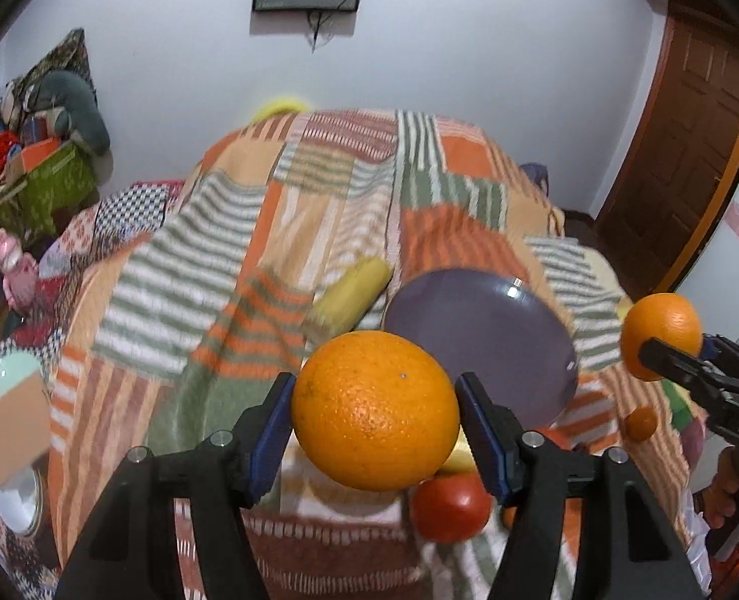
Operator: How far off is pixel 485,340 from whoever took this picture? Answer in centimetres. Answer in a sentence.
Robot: The z-distance from the camera to pixel 485,340 is 27.7 centimetres.
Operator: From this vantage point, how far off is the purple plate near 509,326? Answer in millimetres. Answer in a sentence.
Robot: In this image, the depth of the purple plate near 509,326 is roughly 290 millimetres.
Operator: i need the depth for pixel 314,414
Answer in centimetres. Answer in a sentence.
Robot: The distance from the camera to pixel 314,414 is 9.2 centimetres.
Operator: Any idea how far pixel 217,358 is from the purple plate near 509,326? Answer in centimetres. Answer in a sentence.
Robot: The actual distance between pixel 217,358 and the purple plate near 509,326 is close to 27.0 centimetres.
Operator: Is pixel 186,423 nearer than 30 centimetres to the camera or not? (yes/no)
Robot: yes
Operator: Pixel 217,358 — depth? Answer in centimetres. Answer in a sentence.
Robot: Pixel 217,358 sits 21.6 centimetres from the camera.
